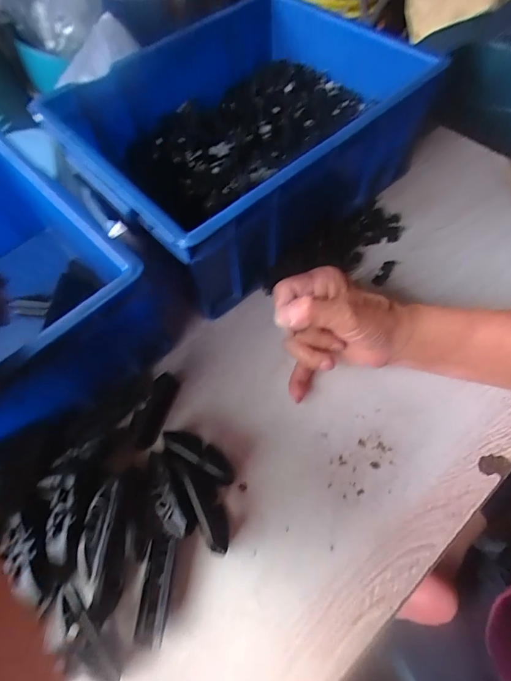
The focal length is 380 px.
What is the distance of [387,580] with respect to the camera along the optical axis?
11.16 inches

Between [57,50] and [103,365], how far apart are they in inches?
56.23

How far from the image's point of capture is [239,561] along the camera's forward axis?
0.293 m

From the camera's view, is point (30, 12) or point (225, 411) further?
point (30, 12)

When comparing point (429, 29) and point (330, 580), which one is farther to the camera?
point (429, 29)

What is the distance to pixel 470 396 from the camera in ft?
1.140

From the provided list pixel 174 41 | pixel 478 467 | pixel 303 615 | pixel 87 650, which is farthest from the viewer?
pixel 174 41

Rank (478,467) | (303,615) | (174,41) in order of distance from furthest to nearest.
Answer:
(174,41)
(478,467)
(303,615)

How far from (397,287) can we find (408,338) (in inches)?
4.10

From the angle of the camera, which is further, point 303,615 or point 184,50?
point 184,50

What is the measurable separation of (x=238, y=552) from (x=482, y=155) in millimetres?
539

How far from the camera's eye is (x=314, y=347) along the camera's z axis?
335mm

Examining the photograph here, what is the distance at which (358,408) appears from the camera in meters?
0.344

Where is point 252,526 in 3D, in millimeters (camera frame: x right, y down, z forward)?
(-3, 150, 304)

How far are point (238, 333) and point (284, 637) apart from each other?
0.835 ft

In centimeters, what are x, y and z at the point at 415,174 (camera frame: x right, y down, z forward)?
(20.0, -20.7, 47.3)

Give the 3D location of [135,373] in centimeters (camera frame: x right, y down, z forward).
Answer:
(-11.2, 3.1, 35.3)

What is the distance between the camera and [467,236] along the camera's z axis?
432 millimetres

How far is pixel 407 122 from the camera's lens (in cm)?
40.3

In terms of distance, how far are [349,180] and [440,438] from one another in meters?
0.269

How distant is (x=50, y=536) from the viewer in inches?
10.71

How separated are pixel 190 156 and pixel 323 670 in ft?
1.604

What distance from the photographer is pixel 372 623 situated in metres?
0.271
